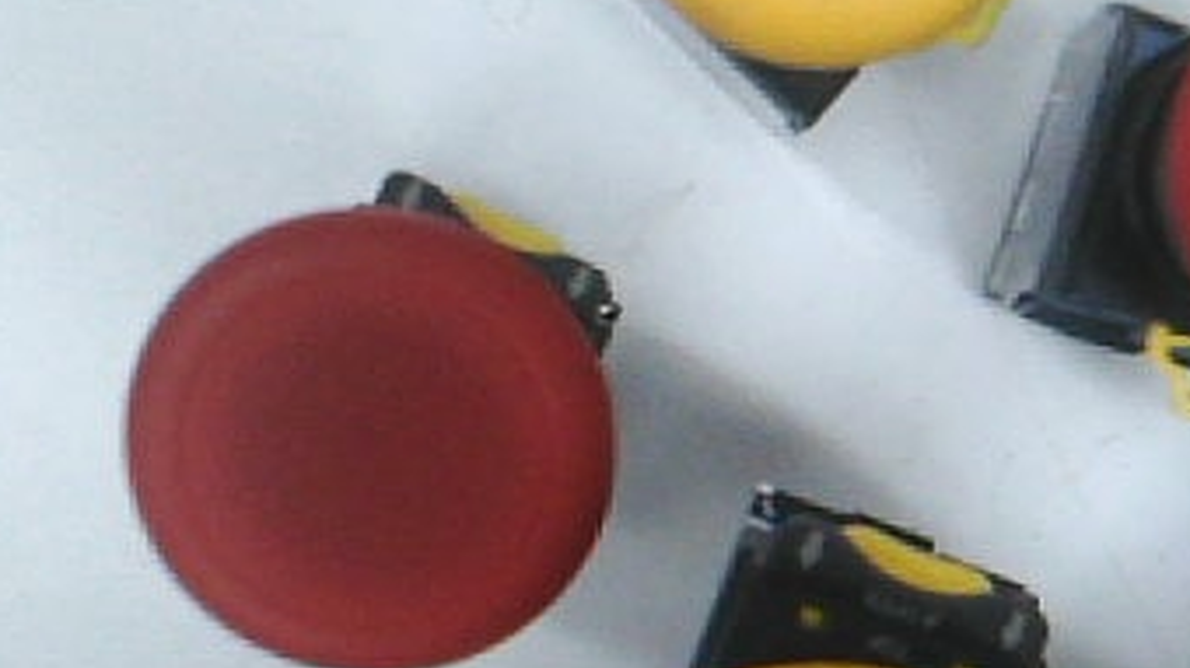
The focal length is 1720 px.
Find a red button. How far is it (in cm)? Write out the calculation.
Position in the image: (369, 396)
Opposite edges: (127, 440), (610, 440)
Span in pixels = 610 - 127 = 483 px
True span: about 3.8 cm
Distance from the camera = focal length * true span / span in pixels = 1720 * 3.8 / 483 = 13.5 cm
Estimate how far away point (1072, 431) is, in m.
0.23
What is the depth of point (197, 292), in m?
0.14
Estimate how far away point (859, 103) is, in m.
0.21
